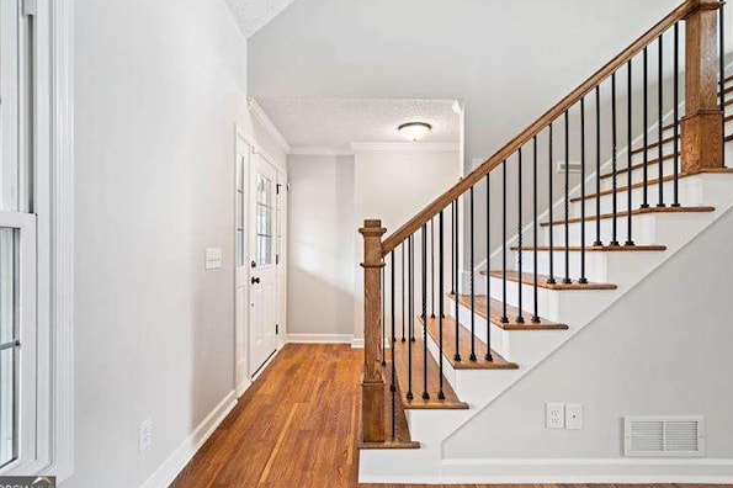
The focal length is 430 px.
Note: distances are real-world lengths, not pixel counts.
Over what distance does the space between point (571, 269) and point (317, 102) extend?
229 cm

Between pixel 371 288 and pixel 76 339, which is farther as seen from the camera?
pixel 371 288

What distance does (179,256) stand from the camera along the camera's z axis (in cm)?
227

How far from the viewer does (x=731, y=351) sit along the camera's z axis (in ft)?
6.81

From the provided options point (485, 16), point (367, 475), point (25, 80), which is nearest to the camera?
point (25, 80)

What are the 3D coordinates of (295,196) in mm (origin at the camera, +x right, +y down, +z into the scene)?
(-857, -572, 5196)

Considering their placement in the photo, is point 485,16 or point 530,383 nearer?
point 530,383

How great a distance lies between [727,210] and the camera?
205 cm

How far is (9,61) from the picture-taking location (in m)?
1.27

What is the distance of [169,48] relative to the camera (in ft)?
7.12

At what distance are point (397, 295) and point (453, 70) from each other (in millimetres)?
2438

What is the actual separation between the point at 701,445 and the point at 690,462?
101 millimetres

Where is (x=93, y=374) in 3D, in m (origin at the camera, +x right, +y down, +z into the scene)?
(-0.98, 0.47, 1.57)

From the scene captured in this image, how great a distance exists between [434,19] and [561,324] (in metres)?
2.54

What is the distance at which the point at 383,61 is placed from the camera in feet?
11.1

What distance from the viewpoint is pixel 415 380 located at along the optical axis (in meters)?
2.42

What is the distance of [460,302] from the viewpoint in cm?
295

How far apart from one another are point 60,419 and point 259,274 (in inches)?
104

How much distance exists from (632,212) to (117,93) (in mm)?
2422

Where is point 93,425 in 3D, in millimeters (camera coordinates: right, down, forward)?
(-986, 655, 1580)

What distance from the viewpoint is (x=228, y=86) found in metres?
3.01

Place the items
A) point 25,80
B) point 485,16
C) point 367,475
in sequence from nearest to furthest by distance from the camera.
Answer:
point 25,80
point 367,475
point 485,16
